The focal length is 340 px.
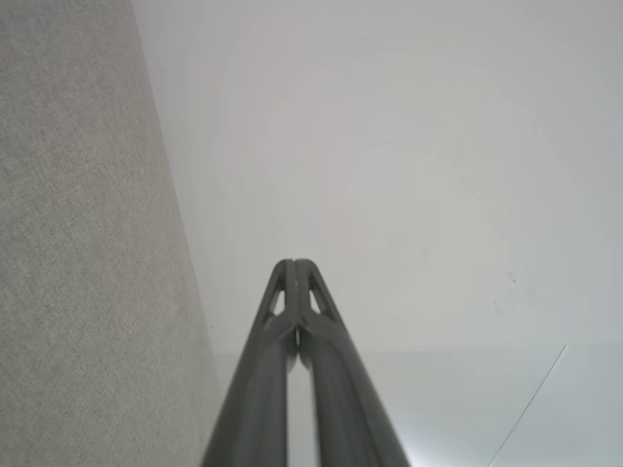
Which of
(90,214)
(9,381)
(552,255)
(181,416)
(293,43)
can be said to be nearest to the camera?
(9,381)

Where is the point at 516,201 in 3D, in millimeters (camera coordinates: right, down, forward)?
(358, -57, 598)

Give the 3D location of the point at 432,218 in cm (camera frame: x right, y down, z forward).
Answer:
(22.1, -2.8, 62.6)

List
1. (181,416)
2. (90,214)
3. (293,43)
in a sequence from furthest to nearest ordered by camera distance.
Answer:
(293,43) → (181,416) → (90,214)

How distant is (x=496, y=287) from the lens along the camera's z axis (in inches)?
28.22

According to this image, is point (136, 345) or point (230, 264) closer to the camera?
point (136, 345)

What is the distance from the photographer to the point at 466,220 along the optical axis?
2.051 ft

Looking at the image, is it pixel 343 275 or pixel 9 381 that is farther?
pixel 343 275

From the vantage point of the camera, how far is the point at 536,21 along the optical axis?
42.7 cm

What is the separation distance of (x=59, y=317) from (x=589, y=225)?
784 mm

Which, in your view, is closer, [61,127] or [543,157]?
[61,127]

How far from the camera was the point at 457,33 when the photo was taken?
17.65 inches

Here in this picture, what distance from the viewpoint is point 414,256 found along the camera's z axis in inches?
26.67

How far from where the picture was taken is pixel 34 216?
17.0cm

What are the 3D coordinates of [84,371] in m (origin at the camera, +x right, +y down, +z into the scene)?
(-0.145, 0.089, 0.211)

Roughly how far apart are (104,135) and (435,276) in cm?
64.1

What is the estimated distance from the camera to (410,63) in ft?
1.568

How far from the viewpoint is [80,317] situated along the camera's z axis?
20.7 centimetres

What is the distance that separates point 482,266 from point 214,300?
0.572m

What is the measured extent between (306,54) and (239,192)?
25.9 cm

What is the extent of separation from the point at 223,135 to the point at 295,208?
18.2cm

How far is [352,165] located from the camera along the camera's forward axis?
0.575m

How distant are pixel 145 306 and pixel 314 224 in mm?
394
